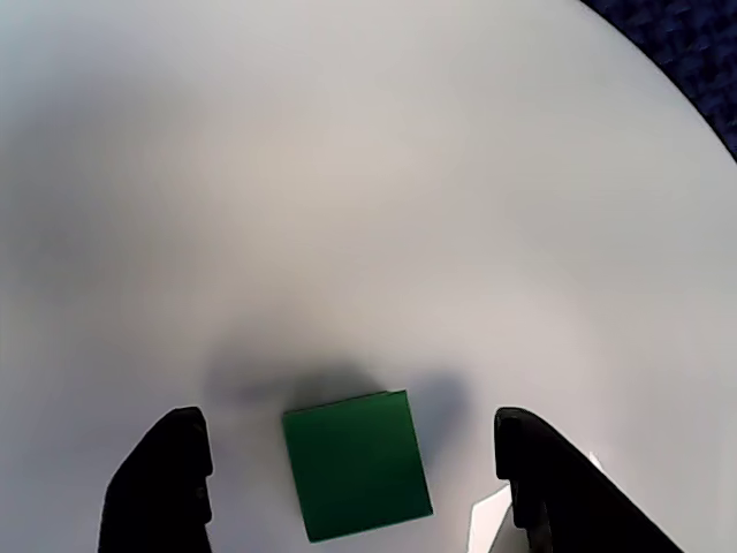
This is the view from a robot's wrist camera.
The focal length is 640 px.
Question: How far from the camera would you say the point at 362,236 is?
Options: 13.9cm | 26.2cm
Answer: 13.9cm

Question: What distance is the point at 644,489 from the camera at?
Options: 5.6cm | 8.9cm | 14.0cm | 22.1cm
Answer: 14.0cm

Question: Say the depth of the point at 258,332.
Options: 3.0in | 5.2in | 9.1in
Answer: 5.2in

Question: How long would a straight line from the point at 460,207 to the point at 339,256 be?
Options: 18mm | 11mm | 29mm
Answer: 29mm

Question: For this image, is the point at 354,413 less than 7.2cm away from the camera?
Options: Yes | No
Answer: No

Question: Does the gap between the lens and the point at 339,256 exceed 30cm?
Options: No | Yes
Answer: No

